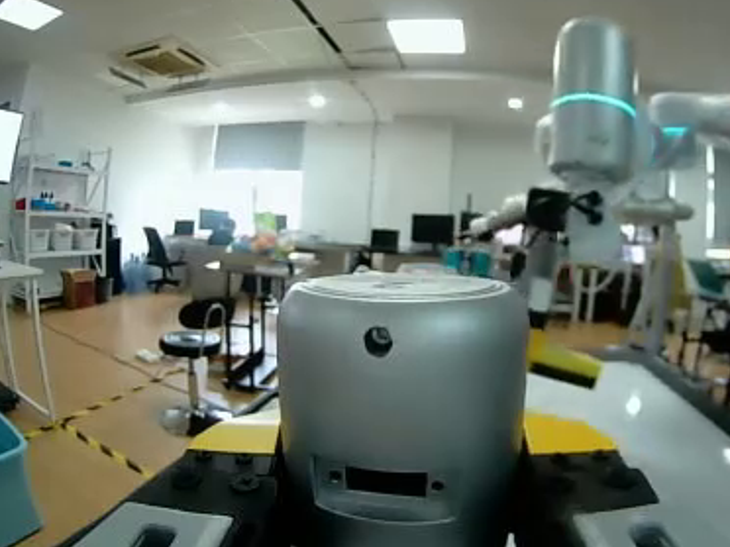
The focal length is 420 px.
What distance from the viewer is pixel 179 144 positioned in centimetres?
538.8

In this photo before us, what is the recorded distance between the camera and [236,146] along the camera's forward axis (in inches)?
207.58

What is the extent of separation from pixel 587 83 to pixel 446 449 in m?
0.426

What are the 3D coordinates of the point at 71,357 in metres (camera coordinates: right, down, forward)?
(-2.062, 0.632, 2.342)

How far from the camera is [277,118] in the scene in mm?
5105

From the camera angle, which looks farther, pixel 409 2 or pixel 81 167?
pixel 81 167

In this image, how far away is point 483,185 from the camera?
15.321ft

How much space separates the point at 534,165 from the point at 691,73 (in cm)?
221.7

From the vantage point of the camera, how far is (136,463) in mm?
1429

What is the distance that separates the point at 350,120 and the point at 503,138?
190.9 centimetres

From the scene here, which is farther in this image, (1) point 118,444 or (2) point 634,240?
(2) point 634,240

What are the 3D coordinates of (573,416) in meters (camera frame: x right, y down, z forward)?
(0.268, 0.195, 0.475)

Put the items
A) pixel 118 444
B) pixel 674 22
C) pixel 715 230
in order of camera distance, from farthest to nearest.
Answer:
pixel 715 230 > pixel 674 22 > pixel 118 444

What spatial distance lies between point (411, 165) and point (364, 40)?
6.128 ft

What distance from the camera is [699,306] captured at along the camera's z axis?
2.162m

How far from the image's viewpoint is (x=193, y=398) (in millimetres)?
1912

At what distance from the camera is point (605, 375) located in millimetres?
626

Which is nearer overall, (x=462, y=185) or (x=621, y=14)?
(x=621, y=14)

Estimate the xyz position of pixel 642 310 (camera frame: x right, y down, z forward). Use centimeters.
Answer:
(154.7, 24.5, 196.3)

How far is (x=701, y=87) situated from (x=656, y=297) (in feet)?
8.889

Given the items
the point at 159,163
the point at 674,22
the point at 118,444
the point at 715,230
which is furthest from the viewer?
the point at 159,163

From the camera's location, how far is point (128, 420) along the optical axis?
176.1cm

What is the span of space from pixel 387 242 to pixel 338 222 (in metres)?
0.696
